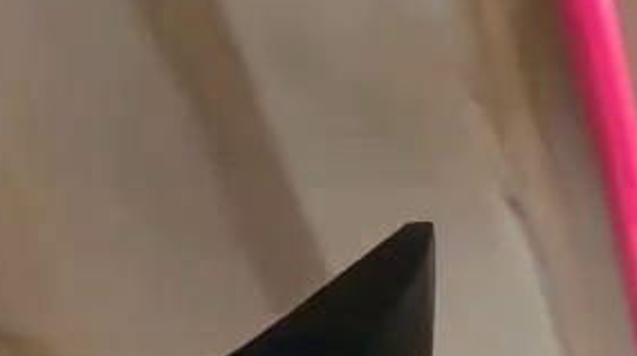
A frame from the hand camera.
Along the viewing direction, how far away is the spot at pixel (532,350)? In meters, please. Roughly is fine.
0.14 m
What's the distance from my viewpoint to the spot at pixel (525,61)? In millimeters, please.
112 mm
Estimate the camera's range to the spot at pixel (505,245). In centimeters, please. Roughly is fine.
13 cm
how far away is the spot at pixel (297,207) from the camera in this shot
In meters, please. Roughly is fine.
0.13 m
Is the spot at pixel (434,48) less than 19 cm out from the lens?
yes
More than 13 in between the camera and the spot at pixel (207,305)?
no
